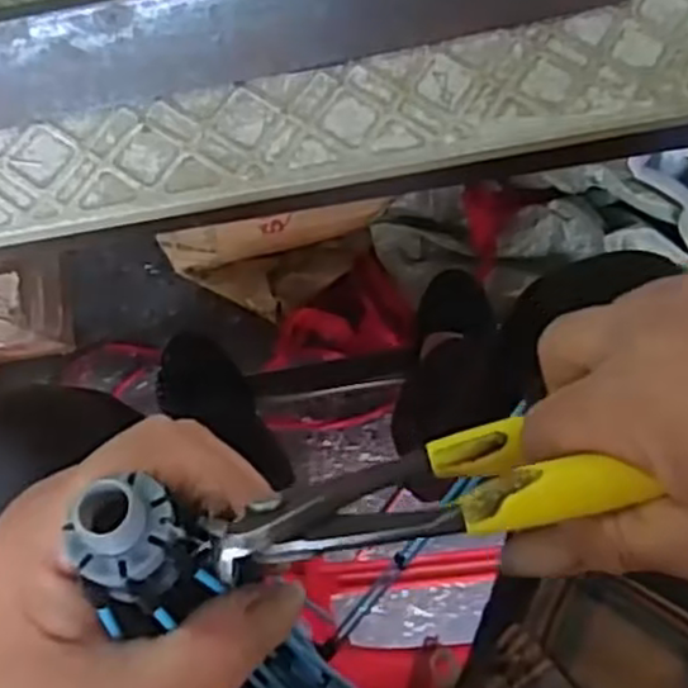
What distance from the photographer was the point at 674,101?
0.295m

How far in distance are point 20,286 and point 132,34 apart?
67.1 cm

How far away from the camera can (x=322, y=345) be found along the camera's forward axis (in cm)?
105.1

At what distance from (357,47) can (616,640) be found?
0.997ft

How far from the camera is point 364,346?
103.6 centimetres

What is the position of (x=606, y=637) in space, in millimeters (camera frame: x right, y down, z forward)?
(125, 137, 433)

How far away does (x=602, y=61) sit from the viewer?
298mm

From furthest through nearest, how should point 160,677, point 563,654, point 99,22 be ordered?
point 563,654 → point 99,22 → point 160,677

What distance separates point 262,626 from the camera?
0.769 ft

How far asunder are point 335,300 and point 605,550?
2.864 feet

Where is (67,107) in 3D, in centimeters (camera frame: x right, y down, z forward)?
(-9.6, -8.3, 29.7)

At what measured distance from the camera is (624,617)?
0.433m

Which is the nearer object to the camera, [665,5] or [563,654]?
[665,5]

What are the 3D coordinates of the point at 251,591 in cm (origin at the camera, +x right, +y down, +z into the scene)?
(-2.4, 6.3, 23.8)

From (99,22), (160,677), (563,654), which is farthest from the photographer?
(563,654)

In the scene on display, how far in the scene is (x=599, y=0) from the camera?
0.982 ft

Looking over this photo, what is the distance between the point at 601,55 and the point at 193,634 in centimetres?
22.8

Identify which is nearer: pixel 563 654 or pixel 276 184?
pixel 276 184

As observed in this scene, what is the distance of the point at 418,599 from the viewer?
1.004 m

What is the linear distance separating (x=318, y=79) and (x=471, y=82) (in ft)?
0.179

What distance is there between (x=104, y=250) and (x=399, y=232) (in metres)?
0.368

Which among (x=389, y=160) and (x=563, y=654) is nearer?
(x=389, y=160)

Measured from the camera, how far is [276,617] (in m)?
0.237
